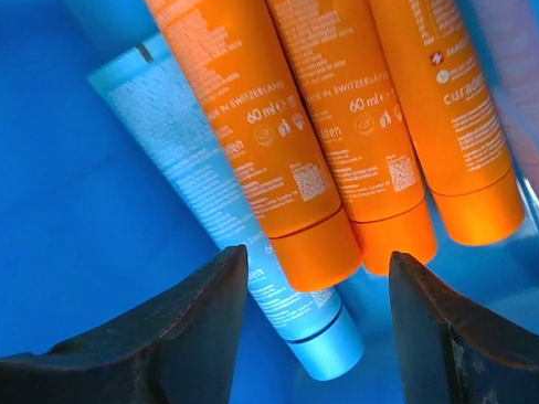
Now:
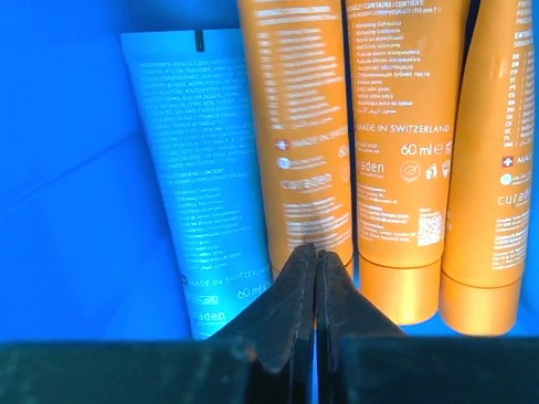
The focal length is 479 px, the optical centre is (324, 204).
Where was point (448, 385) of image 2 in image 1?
on the gripper
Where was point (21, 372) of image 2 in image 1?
on the gripper
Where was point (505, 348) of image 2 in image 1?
on the gripper
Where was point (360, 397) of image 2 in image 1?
on the gripper
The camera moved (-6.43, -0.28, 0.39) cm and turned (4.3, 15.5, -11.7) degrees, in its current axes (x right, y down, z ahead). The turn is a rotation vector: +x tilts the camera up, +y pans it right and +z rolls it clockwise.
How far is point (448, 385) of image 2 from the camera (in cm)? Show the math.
In image 1: it moves with the camera, so can't triangulate
Depth ≈ 3.2 cm
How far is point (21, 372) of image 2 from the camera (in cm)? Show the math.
In image 1: it moves with the camera, so can't triangulate
Depth ≈ 3.3 cm
